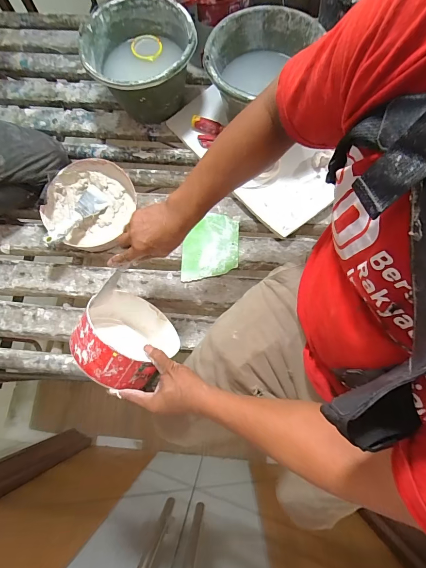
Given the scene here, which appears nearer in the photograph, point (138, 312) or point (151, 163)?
point (138, 312)

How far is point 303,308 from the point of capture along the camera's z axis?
1.501ft

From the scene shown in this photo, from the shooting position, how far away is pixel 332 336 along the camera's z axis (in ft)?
1.295

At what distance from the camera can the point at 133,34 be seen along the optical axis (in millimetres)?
691

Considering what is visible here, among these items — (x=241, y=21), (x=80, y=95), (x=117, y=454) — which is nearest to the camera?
(x=241, y=21)

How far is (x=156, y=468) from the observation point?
1.681 m

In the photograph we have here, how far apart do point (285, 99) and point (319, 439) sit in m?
0.392

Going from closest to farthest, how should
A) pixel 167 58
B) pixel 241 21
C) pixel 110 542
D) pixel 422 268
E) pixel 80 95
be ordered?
pixel 422 268, pixel 241 21, pixel 167 58, pixel 80 95, pixel 110 542

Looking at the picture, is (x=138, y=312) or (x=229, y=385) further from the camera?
(x=138, y=312)

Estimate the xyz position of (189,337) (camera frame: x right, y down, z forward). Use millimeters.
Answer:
(-49, 109, 656)

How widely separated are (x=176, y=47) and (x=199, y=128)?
18.4cm

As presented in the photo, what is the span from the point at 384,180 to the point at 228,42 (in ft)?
1.948

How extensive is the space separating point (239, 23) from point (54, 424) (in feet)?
7.563

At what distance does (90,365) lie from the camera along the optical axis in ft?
1.632

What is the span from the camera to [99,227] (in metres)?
0.709

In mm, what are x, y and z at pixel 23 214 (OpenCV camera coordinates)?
(-457, -170, 737)

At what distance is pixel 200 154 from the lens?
729mm

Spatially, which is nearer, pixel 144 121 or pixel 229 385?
pixel 229 385

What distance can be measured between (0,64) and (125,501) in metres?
1.562

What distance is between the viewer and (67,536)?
1092 mm

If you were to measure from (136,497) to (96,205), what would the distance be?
1.251m

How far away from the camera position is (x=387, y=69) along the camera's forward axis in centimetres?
21.8

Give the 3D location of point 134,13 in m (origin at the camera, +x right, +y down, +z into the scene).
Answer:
(-0.176, -0.600, 0.656)
